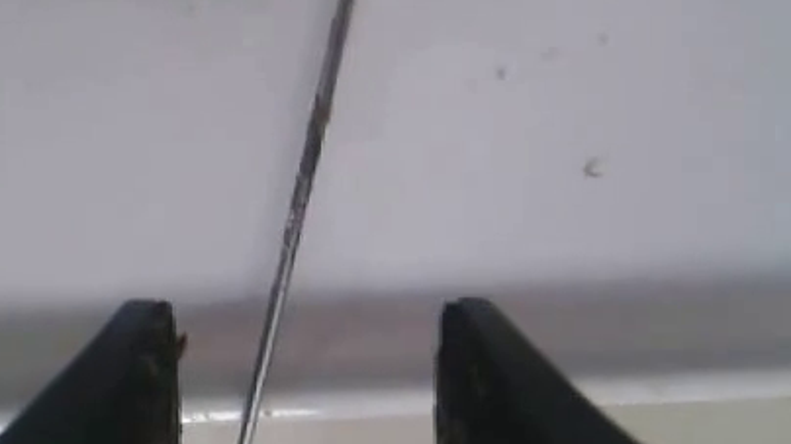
Q1. Because of the tray seen at (633, 112), which side of the frame is the safe lane, right or left?
A1. Left

Q2. Does hugging the left side of the frame give less or more clearance from the tray seen at (633, 112) than hugging the right side?
A2. More

